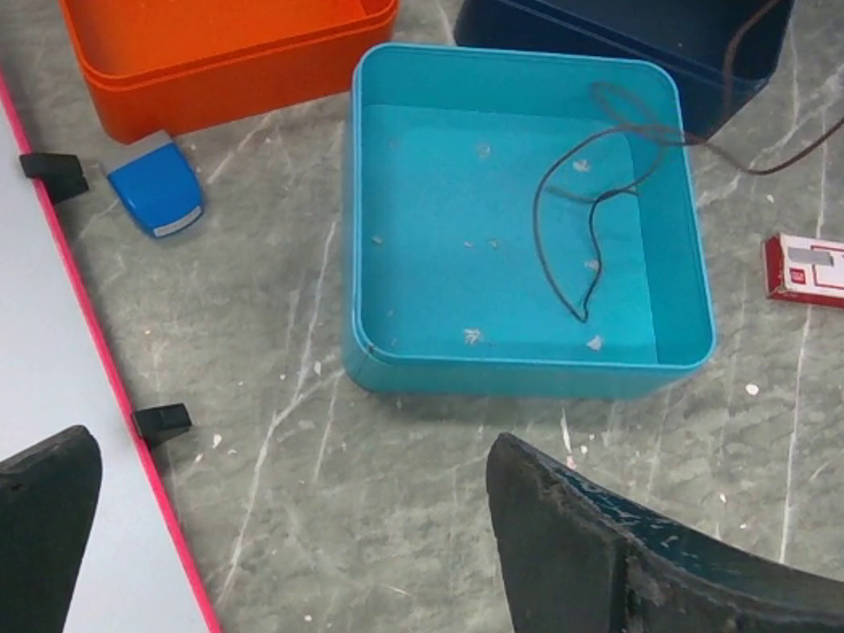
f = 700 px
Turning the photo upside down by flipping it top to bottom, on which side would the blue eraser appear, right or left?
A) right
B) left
B) left
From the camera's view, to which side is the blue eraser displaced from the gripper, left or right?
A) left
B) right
A) left
